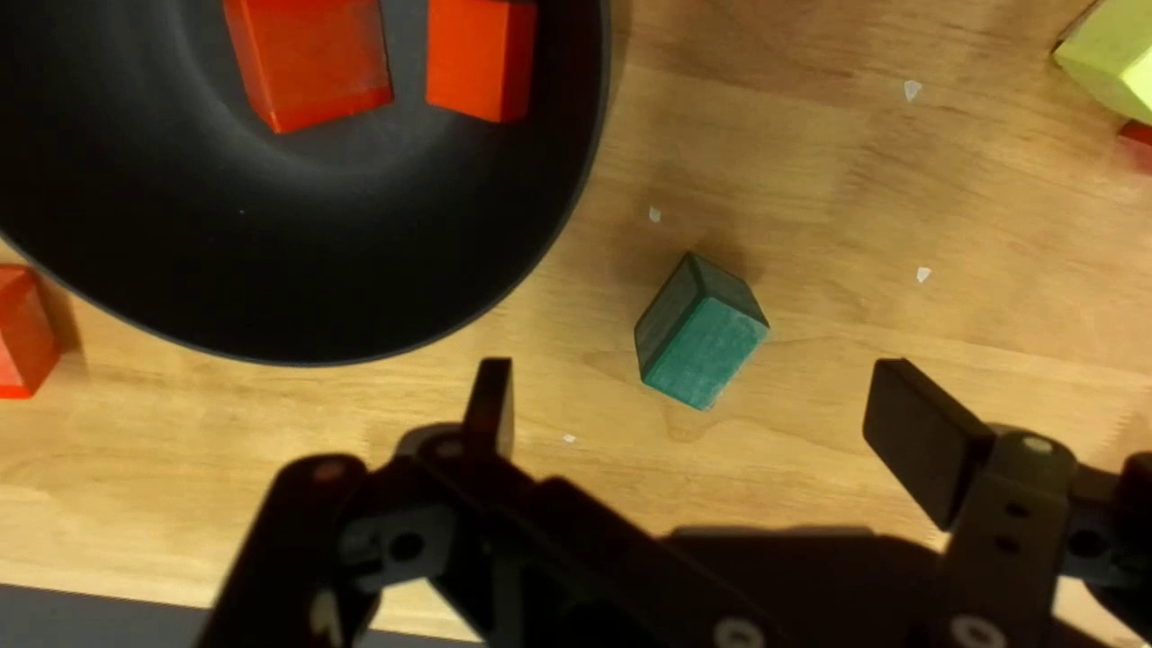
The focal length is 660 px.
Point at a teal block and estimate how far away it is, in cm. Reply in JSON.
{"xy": [706, 351], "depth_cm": 22.2}
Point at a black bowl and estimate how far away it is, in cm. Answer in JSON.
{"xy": [253, 283], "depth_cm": 20.9}
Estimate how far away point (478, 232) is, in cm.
20.4
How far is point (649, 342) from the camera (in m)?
0.238
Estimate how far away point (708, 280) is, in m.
0.224
